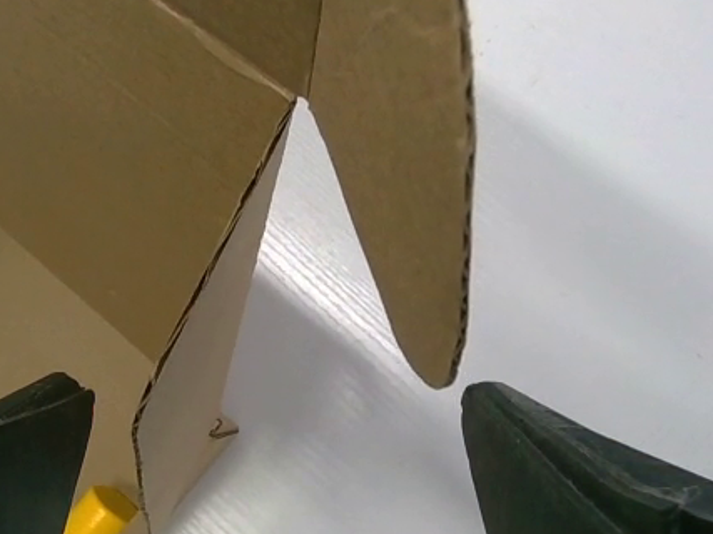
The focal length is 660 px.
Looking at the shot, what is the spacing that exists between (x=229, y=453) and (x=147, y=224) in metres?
0.15

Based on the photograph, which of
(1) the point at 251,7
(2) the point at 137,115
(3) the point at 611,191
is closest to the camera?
(1) the point at 251,7

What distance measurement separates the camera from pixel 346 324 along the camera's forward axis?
32.7cm

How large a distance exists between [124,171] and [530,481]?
0.14 metres

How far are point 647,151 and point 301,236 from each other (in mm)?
176

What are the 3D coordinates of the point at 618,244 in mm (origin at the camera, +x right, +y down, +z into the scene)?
(127, -10, 334)

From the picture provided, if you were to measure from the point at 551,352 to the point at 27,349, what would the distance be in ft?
0.87

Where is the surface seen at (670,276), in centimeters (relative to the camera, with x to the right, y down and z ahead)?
(15.0, 0.5, 33.1)

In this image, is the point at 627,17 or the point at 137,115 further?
the point at 627,17

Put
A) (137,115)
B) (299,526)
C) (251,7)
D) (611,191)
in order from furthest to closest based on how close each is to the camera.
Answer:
1. (611,191)
2. (299,526)
3. (137,115)
4. (251,7)

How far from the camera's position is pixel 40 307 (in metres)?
0.33

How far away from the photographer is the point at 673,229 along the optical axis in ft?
1.10

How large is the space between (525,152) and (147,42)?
0.785ft

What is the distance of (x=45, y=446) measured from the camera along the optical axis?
0.11 m

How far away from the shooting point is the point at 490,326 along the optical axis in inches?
12.83

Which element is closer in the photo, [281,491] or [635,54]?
[281,491]

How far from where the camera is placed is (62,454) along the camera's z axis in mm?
122

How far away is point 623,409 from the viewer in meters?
0.32

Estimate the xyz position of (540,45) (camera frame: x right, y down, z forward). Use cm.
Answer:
(9.4, -11.4, 35.8)

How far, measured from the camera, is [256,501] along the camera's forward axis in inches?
12.15

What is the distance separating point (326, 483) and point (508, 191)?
170mm

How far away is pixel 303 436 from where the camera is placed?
1.035 feet

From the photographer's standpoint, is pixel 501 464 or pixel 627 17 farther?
pixel 627 17
